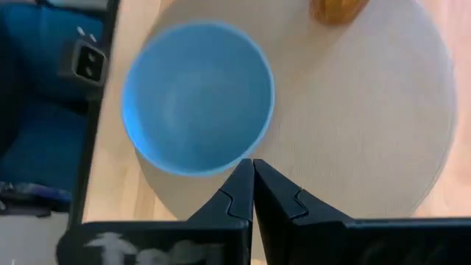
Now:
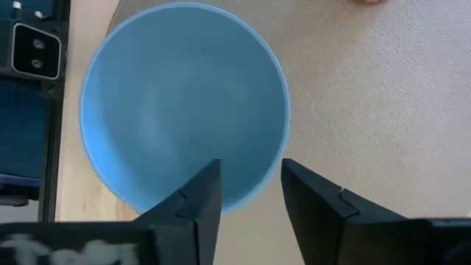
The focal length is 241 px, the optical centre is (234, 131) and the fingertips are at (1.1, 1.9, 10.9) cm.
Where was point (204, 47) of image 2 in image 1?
[216, 55]
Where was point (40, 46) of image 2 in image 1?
[92, 59]
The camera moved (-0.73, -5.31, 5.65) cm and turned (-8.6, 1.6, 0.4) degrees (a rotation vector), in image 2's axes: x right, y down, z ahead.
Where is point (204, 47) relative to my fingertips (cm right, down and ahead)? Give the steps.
Match in image 1: (216, 55)
Lens distortion: small
With the camera's turn undone = (216, 55) rotated by (8.6, -1.6, -0.4) degrees = (207, 13)
Parallax in y = 13 - 47 = -34 px
Pixels from centre = 13 - 131 = -118 px
Depth = (focal length · move down - pixels from centre · move ahead) / parallax = (241 · (-5.31) - (-118) · 5.65) / (-34) = (-1279.71 - (-666.7)) / (-34) = -613.01 / (-34) = 18.0 cm
Right of the camera = (x - centre x) · depth / focal length = (204 - 234) · 18.0 / 241 = -2.2 cm
Down from the camera = (y - centre y) · depth / focal length = (47 - 131) · 18.0 / 241 = -6.3 cm
Offset = (right, down, depth) - fingertips = (-2.2, -6.3, 18.0) - (1.1, 1.9, 10.9) = (-3.3, -8.2, 7.1) cm
Between the fingers? no
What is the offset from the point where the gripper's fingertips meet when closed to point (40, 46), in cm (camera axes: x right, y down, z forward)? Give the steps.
Match in image 1: (92, 59)
Lens distortion: small
With the camera's turn undone = (92, 59) rotated by (8.6, -1.6, -0.4) degrees = (73, 17)
Parallax in x = 73 - 40 = 33 px
Pixels from centre = 73 - 234 = -161 px
Depth = (focal length · move right - pixels from centre · move ahead) / parallax = (241 · (-0.73) - (-161) · 5.65) / 33 = (-175.93 - (-909.65)) / 33 = 733.72 / 33 = 22.2 cm
Right of the camera ≈ -18.2 cm
Down from the camera ≈ -8.0 cm
Offset = (right, down, depth) - fingertips = (-18.2, -8.0, 22.2) - (1.1, 1.9, 10.9) = (-19.3, -9.9, 11.3) cm
Between the fingers? no
